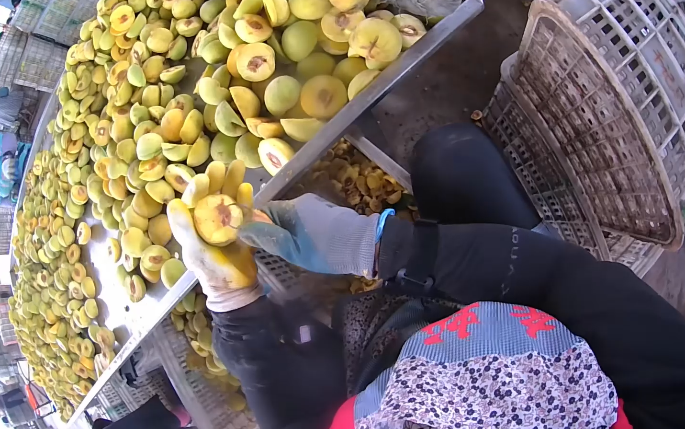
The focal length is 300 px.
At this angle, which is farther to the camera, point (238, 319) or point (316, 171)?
point (316, 171)

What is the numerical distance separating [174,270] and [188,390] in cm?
49.4

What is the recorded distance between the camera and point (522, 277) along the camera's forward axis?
0.230 meters

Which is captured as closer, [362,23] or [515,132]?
[362,23]

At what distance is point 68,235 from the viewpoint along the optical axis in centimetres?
59.6

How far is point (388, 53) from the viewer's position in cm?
31.2

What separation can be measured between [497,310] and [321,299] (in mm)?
468

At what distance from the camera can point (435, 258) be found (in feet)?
0.842

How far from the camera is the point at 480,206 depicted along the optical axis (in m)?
0.275

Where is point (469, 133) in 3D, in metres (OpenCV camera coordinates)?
(0.137, -0.085, 0.287)

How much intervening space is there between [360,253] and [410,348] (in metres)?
0.098

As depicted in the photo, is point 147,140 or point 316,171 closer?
point 147,140

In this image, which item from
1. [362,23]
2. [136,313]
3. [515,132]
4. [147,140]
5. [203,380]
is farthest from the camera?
[203,380]

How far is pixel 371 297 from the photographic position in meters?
0.445

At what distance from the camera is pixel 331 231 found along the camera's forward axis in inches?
10.75

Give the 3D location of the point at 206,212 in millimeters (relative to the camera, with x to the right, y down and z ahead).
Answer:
(-143, -1, 287)

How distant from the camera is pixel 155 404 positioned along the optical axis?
77.2 cm

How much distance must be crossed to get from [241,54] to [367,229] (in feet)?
1.024

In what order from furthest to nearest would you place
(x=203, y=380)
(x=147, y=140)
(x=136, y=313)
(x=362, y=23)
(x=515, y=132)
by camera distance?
(x=203, y=380), (x=515, y=132), (x=136, y=313), (x=147, y=140), (x=362, y=23)

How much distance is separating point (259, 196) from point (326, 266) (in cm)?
14.7

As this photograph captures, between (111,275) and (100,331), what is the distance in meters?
0.165

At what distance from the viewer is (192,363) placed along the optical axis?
682 millimetres

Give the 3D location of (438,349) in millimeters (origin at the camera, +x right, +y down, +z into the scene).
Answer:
(79, 107, 211)
